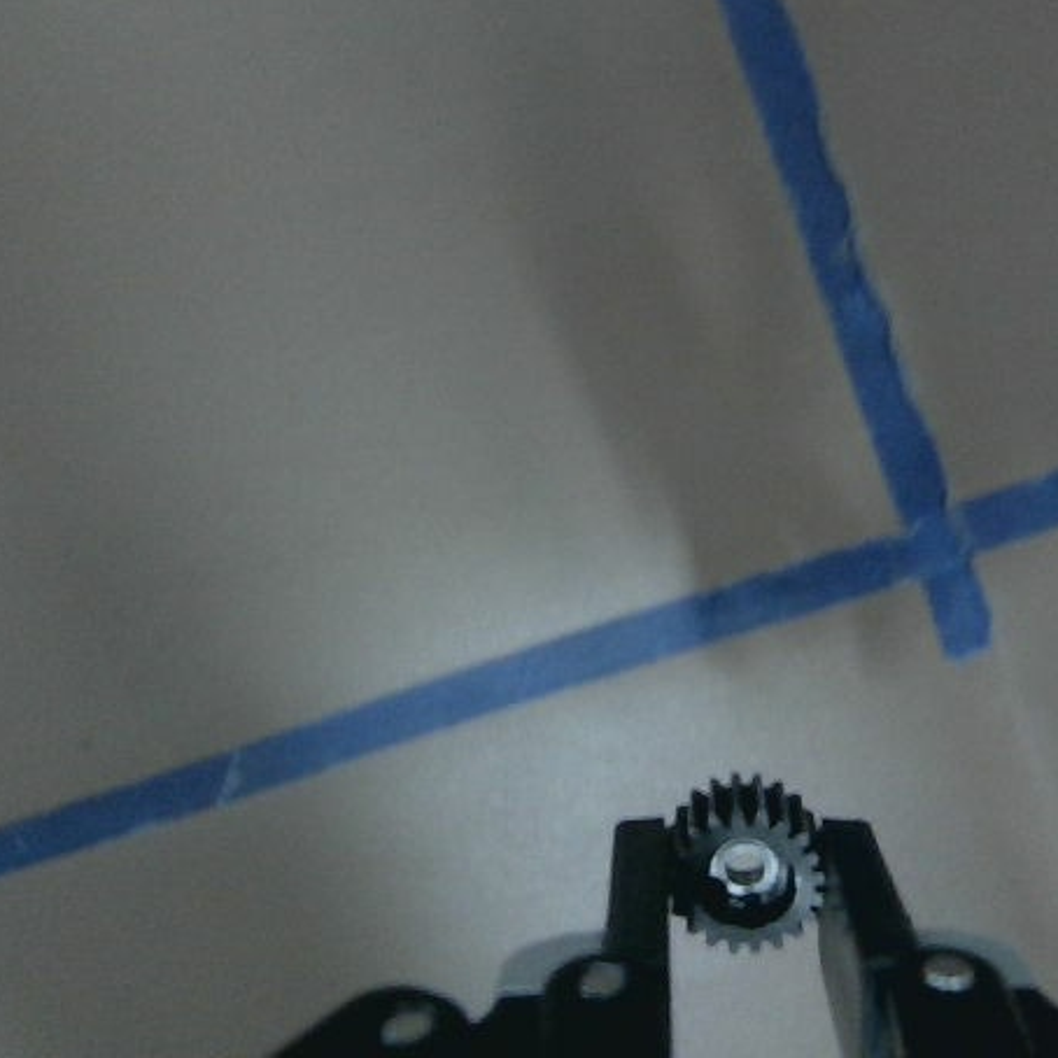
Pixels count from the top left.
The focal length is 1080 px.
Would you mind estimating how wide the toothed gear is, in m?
Roughly 0.018m.

